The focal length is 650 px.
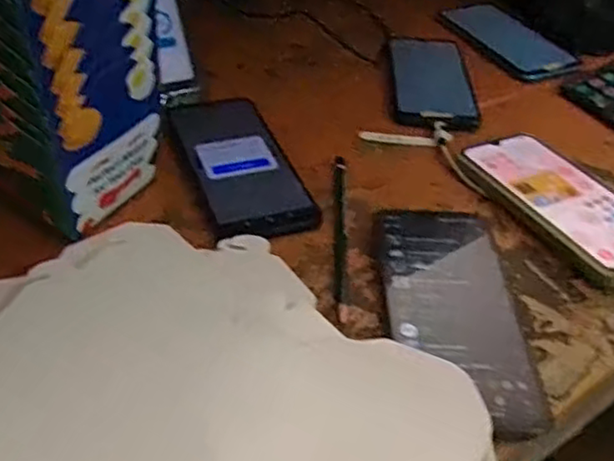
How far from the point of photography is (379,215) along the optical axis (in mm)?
463

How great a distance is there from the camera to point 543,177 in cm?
50.0

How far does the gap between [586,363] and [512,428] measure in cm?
7.4

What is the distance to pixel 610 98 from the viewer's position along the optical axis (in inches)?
24.15

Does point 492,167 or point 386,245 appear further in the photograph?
point 492,167

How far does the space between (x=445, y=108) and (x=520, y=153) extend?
8.5cm

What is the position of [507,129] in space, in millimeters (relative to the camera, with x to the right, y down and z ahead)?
(171, -86, 567)

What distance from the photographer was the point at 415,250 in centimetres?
43.3

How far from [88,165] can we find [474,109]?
346 mm

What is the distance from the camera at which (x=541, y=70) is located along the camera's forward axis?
0.656 m

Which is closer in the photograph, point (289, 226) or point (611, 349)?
point (611, 349)

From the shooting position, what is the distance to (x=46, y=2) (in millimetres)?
316

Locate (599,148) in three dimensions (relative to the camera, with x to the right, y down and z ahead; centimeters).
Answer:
(24.5, -6.9, 56.1)

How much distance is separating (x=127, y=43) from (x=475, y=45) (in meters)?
0.427

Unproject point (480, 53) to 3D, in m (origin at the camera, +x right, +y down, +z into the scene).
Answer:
(0.178, -0.182, 0.678)

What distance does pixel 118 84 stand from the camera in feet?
1.289

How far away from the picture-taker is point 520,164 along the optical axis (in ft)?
1.683

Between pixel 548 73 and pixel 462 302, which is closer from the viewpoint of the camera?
pixel 462 302

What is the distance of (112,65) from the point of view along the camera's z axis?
0.379 meters

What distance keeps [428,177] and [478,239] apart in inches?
3.17

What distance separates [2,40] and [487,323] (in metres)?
0.309

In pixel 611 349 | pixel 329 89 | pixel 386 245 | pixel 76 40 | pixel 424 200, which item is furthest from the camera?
pixel 329 89

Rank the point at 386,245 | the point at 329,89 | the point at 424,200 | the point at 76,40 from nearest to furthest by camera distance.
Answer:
the point at 76,40, the point at 386,245, the point at 424,200, the point at 329,89
